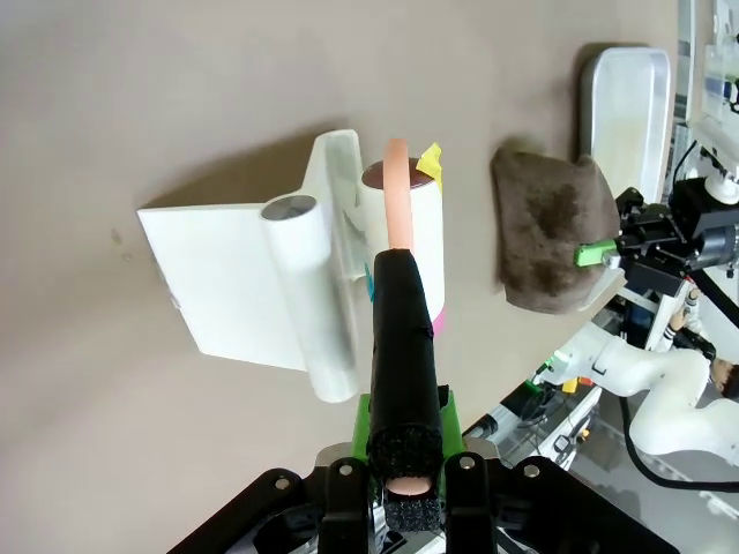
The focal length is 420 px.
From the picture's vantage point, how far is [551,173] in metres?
0.33

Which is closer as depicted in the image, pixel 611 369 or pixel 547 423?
pixel 611 369

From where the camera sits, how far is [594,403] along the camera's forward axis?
3.791ft

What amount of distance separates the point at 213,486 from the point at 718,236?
51.1cm

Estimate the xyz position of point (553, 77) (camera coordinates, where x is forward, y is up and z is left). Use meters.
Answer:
(0.353, 0.203, -0.183)

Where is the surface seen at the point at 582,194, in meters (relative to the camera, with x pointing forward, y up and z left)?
(0.318, 0.075, -0.181)

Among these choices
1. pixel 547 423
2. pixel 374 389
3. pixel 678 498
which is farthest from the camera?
pixel 678 498

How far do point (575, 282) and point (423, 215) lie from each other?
0.25 meters

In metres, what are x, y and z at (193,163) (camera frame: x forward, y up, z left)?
(0.207, 0.065, 0.095)

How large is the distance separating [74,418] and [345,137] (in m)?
0.25

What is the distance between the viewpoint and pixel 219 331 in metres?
0.23

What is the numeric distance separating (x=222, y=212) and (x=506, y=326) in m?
0.39

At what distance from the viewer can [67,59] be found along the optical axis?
0.469 feet

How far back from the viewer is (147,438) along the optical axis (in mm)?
257

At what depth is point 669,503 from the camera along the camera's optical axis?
2.24m

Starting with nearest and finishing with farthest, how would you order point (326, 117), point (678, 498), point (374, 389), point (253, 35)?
point (374, 389) < point (253, 35) < point (326, 117) < point (678, 498)

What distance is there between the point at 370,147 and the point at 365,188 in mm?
96

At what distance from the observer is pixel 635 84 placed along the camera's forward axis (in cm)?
46.3

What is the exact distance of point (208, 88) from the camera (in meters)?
0.19

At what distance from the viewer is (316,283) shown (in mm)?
171

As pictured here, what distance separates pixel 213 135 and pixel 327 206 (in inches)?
3.56

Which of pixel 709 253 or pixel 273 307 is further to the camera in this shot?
pixel 709 253

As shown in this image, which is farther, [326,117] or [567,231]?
[567,231]
